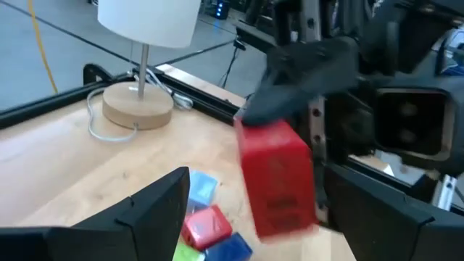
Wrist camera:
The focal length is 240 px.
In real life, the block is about 5.0 centimeters long.
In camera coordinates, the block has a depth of 9.6 centimeters.
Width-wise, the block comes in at 2.8 centimeters.
